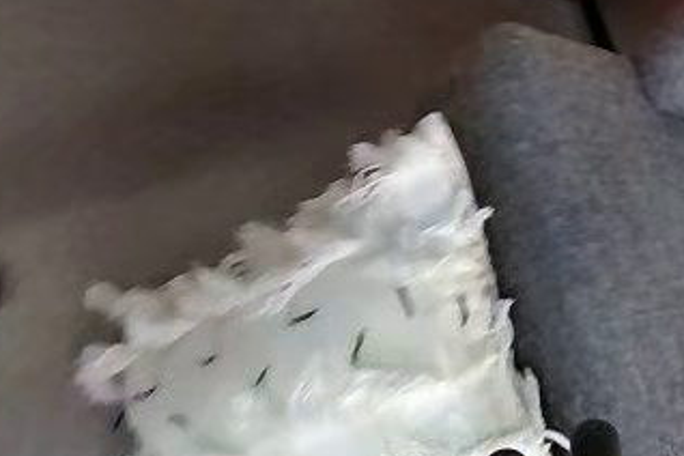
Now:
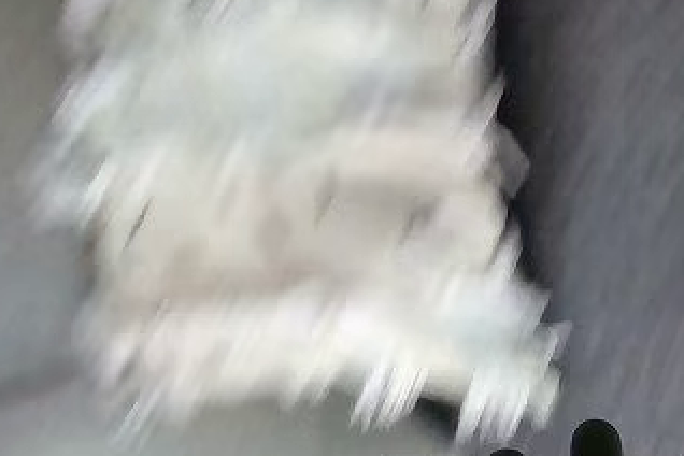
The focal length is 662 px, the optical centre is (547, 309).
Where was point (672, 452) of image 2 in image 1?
out of view
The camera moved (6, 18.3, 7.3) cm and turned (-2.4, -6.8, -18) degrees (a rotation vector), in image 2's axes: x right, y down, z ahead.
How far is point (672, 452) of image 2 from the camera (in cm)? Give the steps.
In image 1: out of view, so can't triangulate
Depth ≈ 42.5 cm
